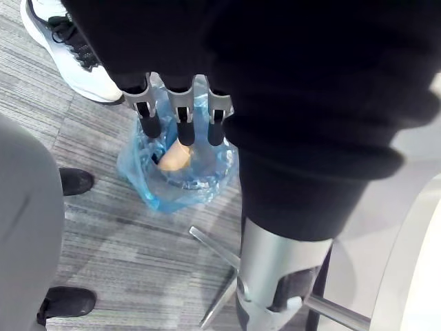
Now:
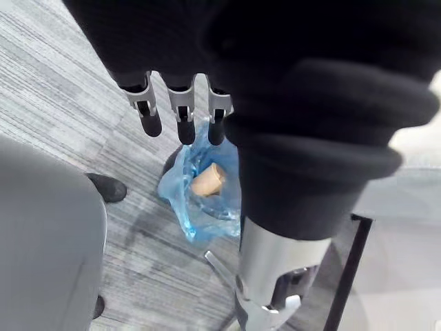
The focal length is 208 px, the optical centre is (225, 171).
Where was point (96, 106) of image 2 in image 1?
[39, 95]
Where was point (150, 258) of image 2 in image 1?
[134, 245]
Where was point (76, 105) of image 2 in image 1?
[17, 96]
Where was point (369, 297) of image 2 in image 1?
[352, 243]
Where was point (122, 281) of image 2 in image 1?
[109, 271]
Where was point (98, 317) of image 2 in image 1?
[92, 310]
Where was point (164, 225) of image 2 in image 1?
[141, 209]
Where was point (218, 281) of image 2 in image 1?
[207, 254]
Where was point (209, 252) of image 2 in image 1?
[193, 227]
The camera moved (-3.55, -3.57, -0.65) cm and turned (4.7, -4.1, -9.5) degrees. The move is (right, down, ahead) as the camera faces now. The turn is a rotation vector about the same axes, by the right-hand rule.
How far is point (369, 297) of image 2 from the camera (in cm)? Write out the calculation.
Same point in image 1: (352, 243)
Lens distortion: small
With the camera's turn undone = (352, 243) rotated by (-4.7, 4.1, 9.5) degrees = (362, 290)
Disparity in x = 362 - 369 = -7 px, too small to triangulate
Depth by eye ≈ 84.4 cm
